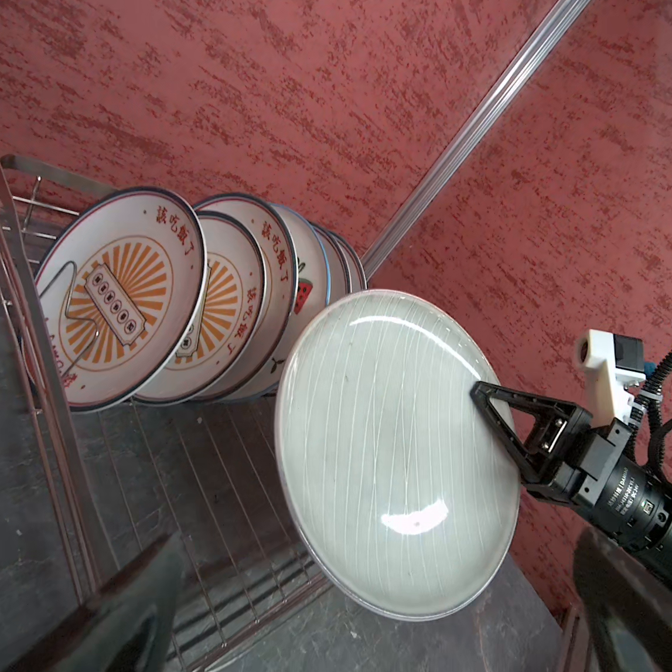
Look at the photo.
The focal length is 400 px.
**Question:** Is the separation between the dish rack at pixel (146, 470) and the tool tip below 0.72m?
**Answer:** Yes.

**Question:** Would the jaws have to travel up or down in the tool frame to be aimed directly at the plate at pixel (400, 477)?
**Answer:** It's down in the gripper's frame.

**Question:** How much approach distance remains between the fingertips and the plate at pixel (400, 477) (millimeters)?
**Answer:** Approximately 136mm.

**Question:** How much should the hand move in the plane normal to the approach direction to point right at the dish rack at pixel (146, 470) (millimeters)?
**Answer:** Shift 198mm to the left and 169mm down.

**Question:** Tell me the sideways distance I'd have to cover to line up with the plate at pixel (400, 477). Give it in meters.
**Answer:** Approximately 0.018m to the right.

